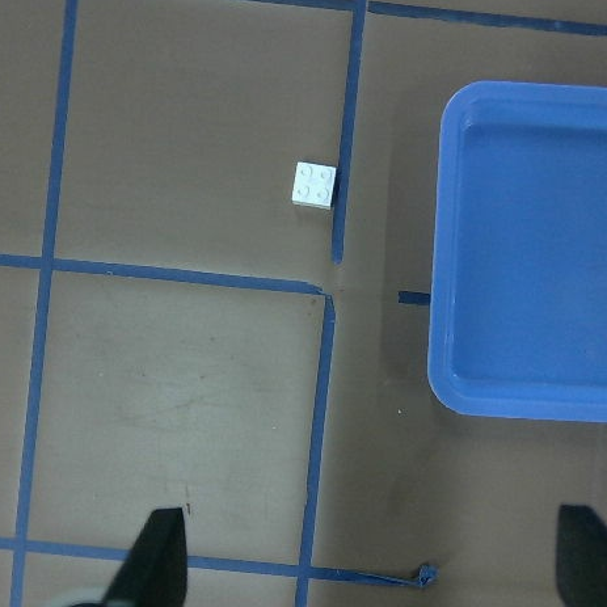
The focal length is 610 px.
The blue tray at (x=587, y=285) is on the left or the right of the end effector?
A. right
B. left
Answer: A
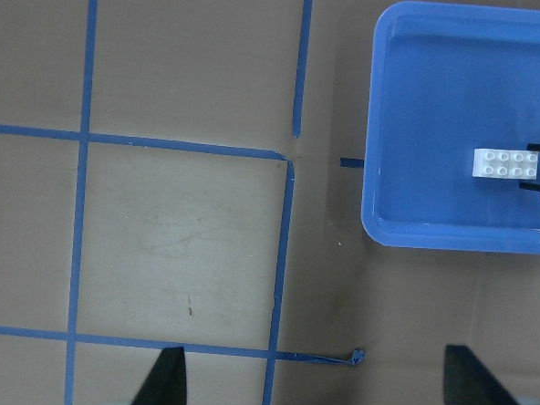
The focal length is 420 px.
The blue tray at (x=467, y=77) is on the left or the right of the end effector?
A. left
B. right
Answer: B
